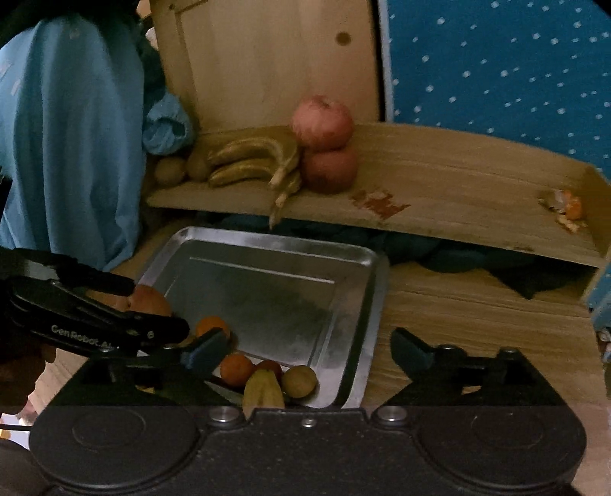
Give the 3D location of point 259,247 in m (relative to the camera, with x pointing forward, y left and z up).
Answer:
(0.348, 0.060, 0.019)

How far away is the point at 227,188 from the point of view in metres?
0.38

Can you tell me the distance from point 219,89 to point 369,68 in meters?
0.23

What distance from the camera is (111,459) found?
3.4 cm

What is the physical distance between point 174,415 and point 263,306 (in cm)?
24.0

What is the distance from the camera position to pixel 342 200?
0.32 meters

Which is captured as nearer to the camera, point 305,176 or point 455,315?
point 455,315

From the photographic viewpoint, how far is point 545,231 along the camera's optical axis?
0.761ft

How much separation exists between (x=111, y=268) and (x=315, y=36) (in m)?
0.45

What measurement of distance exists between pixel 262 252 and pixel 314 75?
0.24 m

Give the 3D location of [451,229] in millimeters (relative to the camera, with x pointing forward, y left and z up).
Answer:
(258, -143, 33)

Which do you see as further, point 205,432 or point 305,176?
point 305,176

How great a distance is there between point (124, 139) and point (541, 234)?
56.7cm

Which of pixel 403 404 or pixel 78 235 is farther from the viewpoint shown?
pixel 78 235

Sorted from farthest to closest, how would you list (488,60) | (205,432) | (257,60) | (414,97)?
(257,60) → (414,97) → (488,60) → (205,432)

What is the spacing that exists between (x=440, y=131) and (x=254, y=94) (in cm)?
25.9

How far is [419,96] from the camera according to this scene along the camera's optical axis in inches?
10.84

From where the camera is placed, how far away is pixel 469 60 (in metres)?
0.22

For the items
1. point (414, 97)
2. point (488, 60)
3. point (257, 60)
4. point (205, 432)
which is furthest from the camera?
point (257, 60)

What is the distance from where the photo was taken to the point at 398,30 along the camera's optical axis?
229 mm

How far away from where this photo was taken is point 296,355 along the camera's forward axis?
0.25 meters

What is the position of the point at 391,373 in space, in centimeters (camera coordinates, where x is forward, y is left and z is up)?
(22.5, -7.2, -9.5)

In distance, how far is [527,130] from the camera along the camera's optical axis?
241mm
